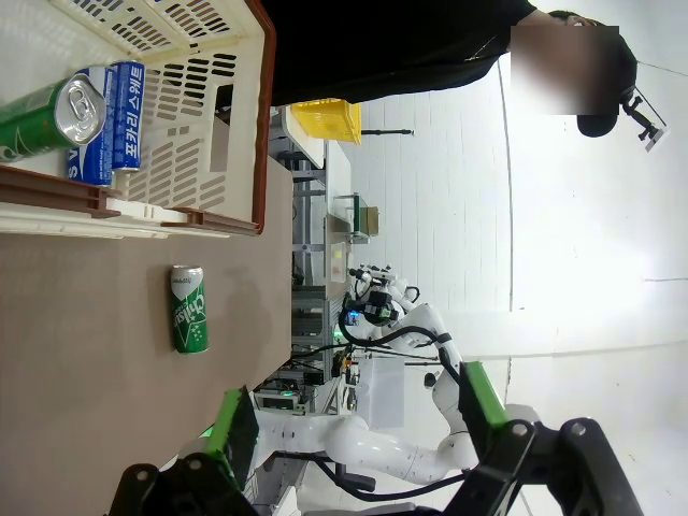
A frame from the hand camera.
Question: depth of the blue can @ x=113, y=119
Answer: 1.2ft

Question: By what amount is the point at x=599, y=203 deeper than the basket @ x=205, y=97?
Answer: 11.8ft

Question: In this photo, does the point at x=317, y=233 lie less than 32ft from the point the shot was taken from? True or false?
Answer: True

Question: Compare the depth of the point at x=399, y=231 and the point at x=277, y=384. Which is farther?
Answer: The point at x=399, y=231

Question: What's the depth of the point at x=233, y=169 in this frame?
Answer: 1.3ft

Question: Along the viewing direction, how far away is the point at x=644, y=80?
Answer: 11.6ft

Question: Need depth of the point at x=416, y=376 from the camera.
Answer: 13.7ft

